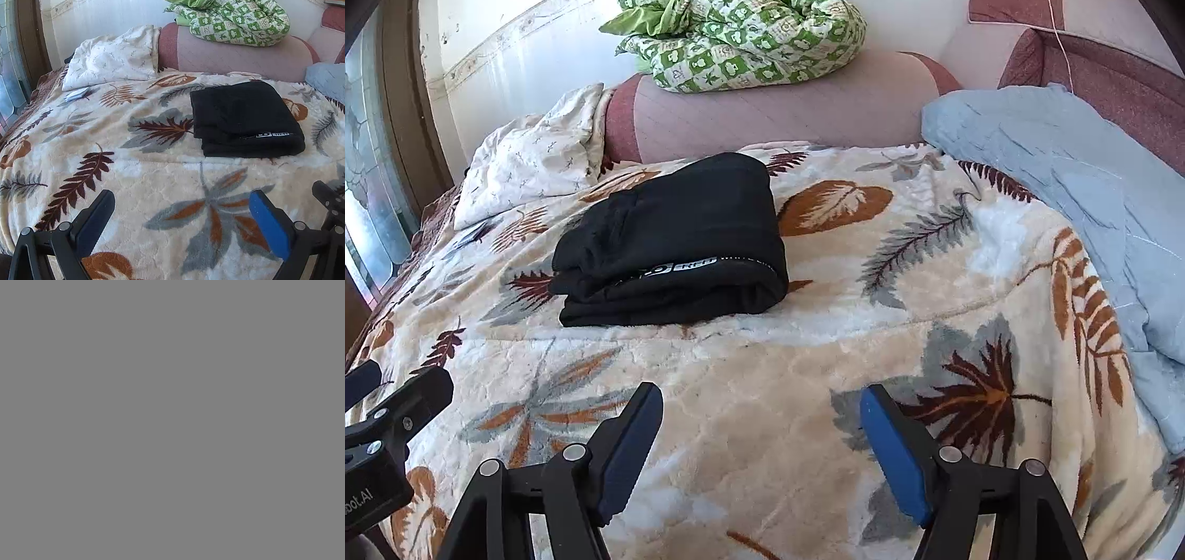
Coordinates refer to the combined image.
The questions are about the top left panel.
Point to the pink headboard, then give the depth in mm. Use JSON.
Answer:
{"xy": [235, 55], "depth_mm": 541}

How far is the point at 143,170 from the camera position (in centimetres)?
23.2

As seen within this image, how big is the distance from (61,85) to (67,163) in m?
0.497

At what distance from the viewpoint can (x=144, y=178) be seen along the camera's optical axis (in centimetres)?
22.2

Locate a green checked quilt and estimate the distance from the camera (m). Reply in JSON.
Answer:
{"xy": [230, 11], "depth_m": 0.427}

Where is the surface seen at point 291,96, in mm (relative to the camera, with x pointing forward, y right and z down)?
(408, 382, -145)

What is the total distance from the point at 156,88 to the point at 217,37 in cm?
31.2

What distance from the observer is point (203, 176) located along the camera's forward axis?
217 mm

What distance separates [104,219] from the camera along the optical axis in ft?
0.288

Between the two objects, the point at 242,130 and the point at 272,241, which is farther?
the point at 242,130

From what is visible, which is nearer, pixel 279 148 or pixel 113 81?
pixel 279 148

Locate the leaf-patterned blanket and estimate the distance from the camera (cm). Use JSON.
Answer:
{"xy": [130, 166], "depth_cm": 23.9}

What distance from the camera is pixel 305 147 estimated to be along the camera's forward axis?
209 mm

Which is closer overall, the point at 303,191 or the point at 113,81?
the point at 303,191

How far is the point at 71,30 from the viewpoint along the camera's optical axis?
78.5 centimetres

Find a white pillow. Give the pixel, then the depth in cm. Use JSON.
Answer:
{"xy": [111, 59], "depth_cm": 51.0}

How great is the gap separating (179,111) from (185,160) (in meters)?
0.145

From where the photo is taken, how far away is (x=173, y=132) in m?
0.302

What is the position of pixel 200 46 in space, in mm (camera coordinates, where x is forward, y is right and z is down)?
(549, 104, -366)

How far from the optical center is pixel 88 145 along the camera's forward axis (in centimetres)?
28.1

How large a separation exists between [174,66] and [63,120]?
1.497 ft
